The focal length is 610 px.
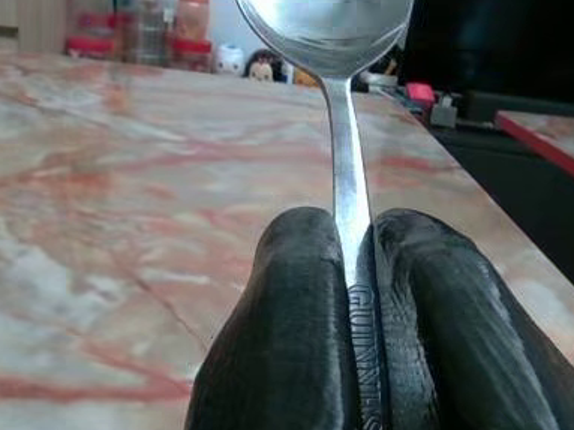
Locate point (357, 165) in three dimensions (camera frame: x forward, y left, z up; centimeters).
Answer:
(11.3, -1.3, 0.9)

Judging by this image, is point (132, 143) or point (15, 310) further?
point (132, 143)

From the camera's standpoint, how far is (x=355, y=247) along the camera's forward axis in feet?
0.33

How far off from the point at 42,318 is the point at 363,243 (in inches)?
8.52

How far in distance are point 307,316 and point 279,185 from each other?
426 mm

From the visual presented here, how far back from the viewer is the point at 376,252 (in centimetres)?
8.8

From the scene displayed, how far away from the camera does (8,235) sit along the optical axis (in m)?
0.34

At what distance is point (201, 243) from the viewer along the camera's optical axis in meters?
0.37

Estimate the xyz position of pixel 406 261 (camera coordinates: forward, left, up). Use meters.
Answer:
(0.077, -0.015, -0.006)

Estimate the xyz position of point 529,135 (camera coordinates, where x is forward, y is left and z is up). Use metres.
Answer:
(0.839, -0.331, 0.109)

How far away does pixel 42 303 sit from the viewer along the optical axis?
0.924ft

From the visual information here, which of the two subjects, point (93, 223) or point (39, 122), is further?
point (39, 122)

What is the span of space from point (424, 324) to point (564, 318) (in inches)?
12.19

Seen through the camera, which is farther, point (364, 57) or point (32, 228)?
point (32, 228)

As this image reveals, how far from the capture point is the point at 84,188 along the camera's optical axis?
42.5 cm

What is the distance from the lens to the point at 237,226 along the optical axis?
0.40 m

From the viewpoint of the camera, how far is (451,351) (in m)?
0.06

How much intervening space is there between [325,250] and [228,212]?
0.35 m

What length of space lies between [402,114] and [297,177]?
365 millimetres

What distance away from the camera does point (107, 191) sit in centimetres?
42.4

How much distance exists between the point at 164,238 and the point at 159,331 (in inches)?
3.90

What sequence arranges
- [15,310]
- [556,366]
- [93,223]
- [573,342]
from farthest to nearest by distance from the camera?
[93,223] → [573,342] → [15,310] → [556,366]

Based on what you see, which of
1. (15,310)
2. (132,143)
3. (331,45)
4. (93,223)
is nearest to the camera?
(331,45)
